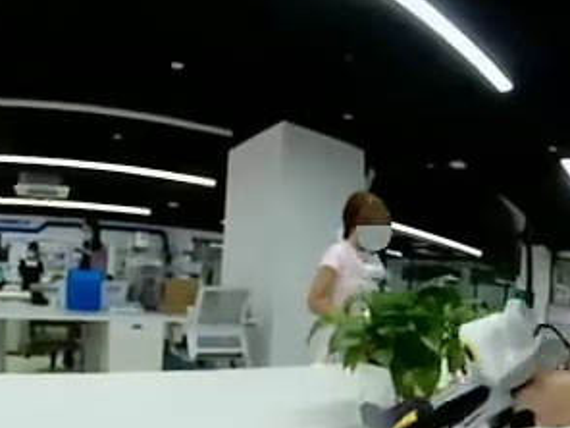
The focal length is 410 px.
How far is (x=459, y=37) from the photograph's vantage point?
6.375 feet

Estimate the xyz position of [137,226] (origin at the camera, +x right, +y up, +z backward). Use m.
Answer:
(-1.951, -0.132, -5.203)

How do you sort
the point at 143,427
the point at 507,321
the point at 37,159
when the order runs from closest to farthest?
the point at 507,321
the point at 143,427
the point at 37,159

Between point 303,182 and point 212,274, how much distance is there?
217.8 centimetres

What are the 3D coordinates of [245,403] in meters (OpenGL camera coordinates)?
(-0.082, -0.439, -0.874)

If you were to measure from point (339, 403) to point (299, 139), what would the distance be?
2910mm

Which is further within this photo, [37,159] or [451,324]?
[37,159]

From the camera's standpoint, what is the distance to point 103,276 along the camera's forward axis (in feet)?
9.720

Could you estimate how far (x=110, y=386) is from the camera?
2.869ft

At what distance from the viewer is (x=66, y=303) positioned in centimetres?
279.6

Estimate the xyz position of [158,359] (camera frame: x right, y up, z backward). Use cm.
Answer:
(-86.8, -100.5, -260.2)

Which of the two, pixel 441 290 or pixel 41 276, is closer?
pixel 441 290

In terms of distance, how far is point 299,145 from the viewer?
3.619 m

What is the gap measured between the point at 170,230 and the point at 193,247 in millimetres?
397

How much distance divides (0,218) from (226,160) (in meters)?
3.010

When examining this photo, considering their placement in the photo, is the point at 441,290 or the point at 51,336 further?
the point at 51,336

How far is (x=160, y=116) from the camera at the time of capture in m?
3.560

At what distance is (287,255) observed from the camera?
339.5 centimetres

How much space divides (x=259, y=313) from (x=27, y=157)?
319.8 cm

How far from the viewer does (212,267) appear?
16.982 feet

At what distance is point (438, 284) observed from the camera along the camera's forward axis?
0.877 metres

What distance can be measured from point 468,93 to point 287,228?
73.52 inches

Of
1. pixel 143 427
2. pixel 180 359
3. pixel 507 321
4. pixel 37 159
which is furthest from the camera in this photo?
pixel 37 159
